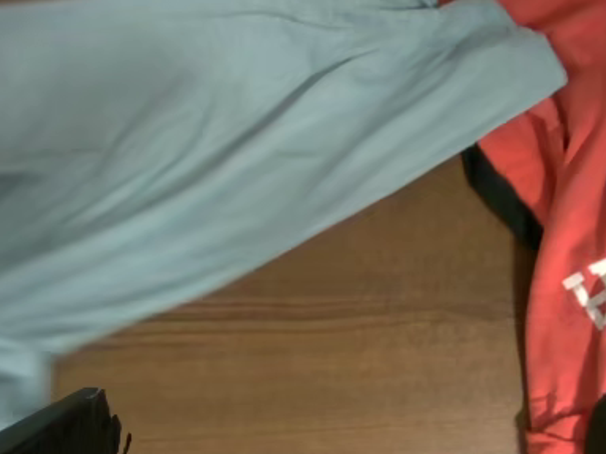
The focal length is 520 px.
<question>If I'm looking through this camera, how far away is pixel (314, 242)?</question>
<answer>413 mm</answer>
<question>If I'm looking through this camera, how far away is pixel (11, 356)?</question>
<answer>409 mm</answer>
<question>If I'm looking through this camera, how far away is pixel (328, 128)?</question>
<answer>417 mm</answer>
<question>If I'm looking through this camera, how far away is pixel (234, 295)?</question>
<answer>408 mm</answer>
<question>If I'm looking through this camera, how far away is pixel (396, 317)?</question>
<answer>393 mm</answer>
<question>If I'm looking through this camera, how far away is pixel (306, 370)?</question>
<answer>389 mm</answer>
